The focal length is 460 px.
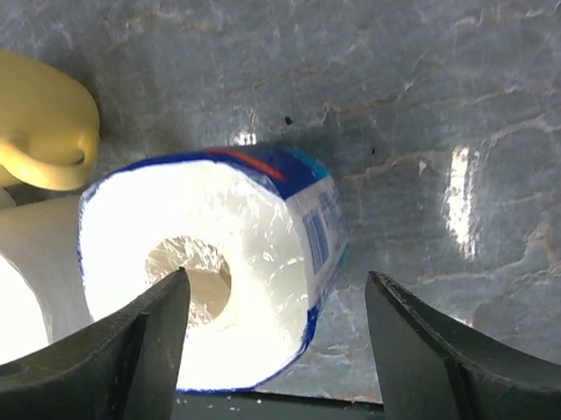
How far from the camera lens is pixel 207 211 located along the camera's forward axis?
0.579 ft

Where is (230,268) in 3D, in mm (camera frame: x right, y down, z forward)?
(-20, 23, 179)

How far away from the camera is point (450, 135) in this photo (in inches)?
9.88

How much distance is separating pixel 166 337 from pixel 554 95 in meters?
0.227

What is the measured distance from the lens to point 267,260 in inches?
6.85

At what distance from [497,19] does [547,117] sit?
0.058 metres

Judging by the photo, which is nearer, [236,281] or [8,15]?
[236,281]

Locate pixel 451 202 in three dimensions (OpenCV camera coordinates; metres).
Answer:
(0.097, -0.004, 0.257)

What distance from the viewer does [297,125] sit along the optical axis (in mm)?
273

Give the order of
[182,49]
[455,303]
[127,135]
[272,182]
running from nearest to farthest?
[272,182], [455,303], [182,49], [127,135]

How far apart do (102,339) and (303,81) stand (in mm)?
211

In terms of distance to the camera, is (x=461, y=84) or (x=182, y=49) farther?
(x=182, y=49)

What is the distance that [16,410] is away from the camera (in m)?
0.052

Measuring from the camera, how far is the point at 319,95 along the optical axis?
0.267m

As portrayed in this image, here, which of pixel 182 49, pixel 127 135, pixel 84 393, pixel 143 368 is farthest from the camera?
pixel 127 135

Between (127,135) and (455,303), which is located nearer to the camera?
(455,303)

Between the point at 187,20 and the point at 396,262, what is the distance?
0.642ft

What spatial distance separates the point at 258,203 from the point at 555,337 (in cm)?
19.8

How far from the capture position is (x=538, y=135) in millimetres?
239

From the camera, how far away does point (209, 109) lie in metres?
0.287

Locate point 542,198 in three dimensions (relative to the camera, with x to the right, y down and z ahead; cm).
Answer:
(14.2, -0.6, 24.3)

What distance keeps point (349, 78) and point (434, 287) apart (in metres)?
0.132

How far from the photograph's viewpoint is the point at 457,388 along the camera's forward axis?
72 millimetres
